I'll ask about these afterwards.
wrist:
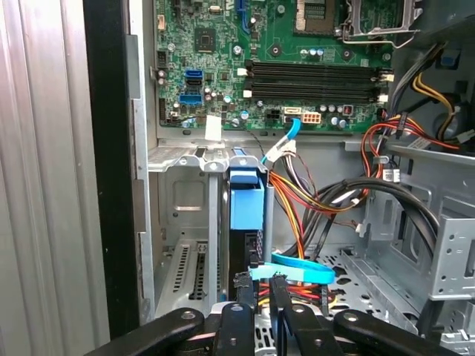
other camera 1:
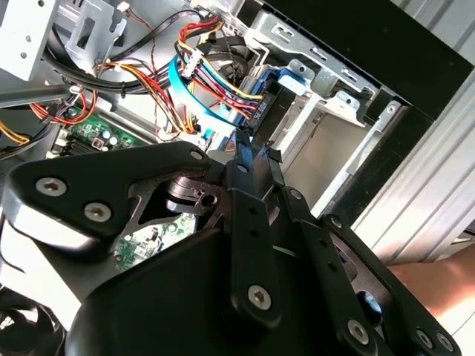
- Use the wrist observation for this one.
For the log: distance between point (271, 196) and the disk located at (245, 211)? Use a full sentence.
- A straight line from point (271, 196) to the disk located at (245, 211) would be 0.022 m long.
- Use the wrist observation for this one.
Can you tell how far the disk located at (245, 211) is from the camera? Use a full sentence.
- The camera is separated from the disk located at (245, 211) by 0.188 m.
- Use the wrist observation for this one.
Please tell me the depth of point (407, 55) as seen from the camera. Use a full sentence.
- The distance between the lens and point (407, 55) is 0.323 m.
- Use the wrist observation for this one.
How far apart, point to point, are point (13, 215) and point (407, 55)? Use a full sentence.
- The straight-line distance between point (13, 215) and point (407, 55) is 0.484 m.
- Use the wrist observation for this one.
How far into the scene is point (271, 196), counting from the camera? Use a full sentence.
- The camera is separated from point (271, 196) by 0.197 m.
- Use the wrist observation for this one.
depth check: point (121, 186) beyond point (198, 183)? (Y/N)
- N
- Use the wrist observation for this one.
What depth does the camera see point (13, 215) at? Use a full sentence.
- The photo places point (13, 215) at a depth of 0.336 m.
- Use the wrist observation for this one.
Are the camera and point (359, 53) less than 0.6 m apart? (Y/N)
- Y
